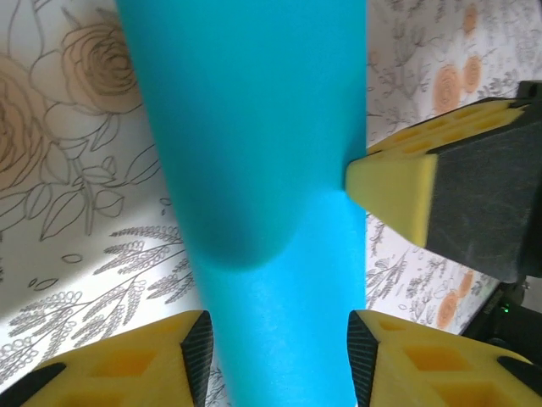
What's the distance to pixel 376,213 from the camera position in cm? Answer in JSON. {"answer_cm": 13}
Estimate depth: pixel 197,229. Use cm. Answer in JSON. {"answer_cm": 11}
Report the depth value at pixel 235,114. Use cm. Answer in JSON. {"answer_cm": 10}
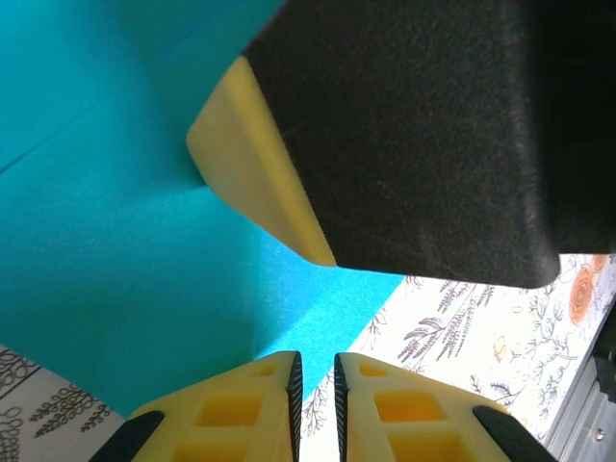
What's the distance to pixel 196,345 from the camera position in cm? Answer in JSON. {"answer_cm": 9}
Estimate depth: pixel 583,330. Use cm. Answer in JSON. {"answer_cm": 26}
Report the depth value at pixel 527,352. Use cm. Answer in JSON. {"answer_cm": 21}
